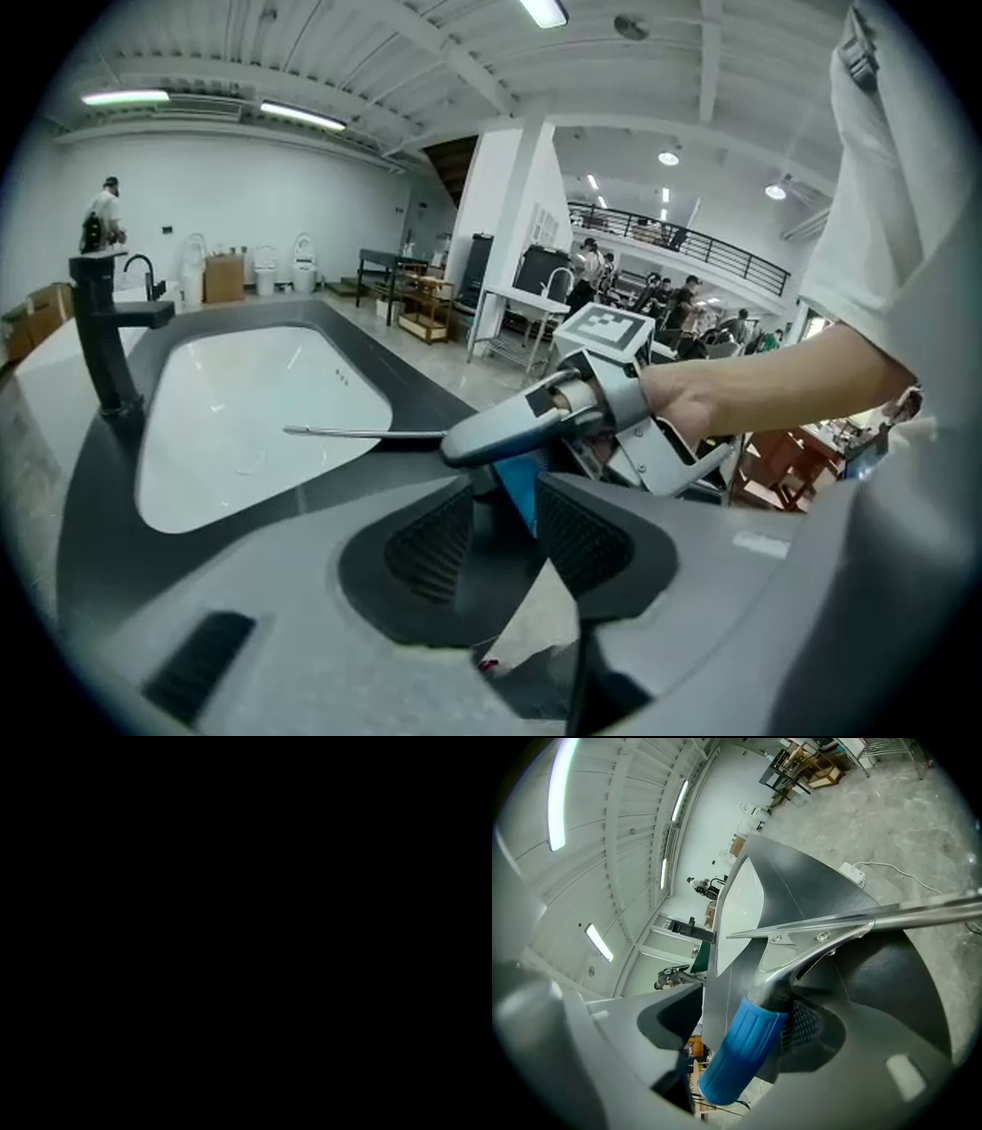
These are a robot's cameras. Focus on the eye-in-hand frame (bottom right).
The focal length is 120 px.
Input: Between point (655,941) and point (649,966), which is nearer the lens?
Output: Point (649,966).
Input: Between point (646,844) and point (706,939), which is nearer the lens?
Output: Point (706,939).
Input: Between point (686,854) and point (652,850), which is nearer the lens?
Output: Point (652,850).
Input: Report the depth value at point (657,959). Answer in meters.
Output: 3.55 metres.
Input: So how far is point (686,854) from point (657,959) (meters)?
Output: 4.30 metres.
